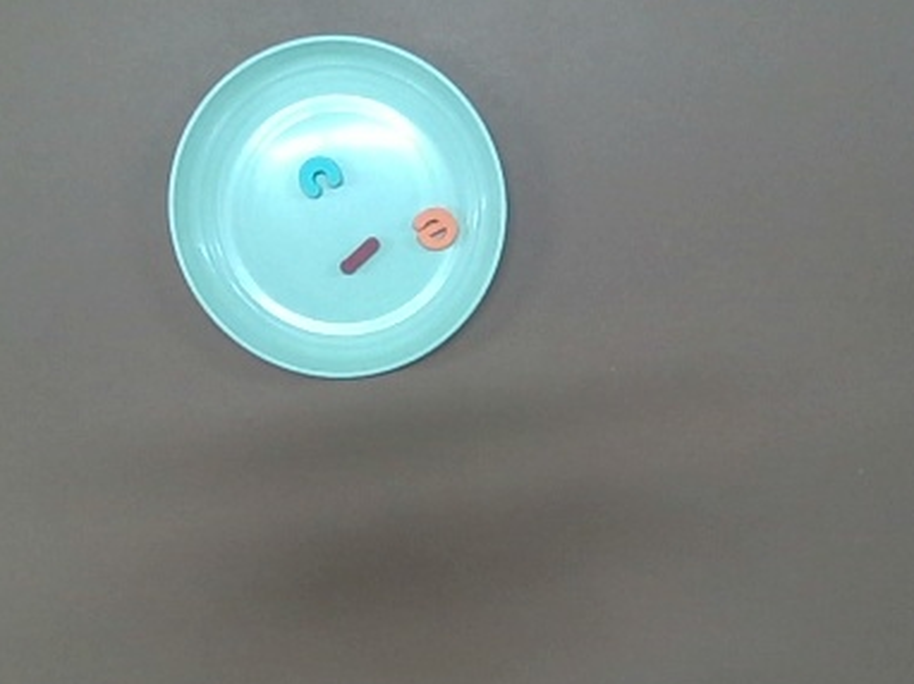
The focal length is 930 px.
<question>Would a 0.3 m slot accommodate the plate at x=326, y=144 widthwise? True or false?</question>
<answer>True.</answer>
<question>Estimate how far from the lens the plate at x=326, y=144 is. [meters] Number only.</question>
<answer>0.555</answer>
